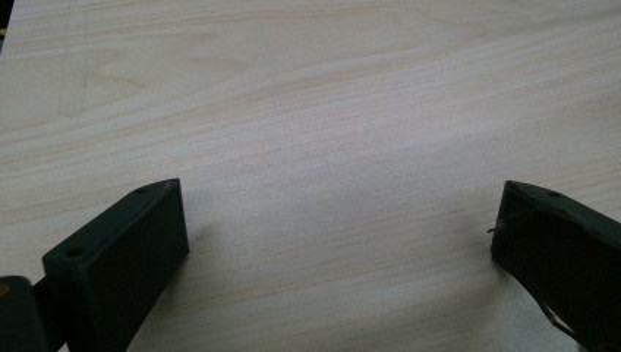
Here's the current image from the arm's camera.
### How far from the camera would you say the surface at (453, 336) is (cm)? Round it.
9

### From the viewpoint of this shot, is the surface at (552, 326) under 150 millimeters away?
yes

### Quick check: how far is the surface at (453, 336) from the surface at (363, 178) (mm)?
54

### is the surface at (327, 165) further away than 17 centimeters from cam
no

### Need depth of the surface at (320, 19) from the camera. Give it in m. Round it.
0.14

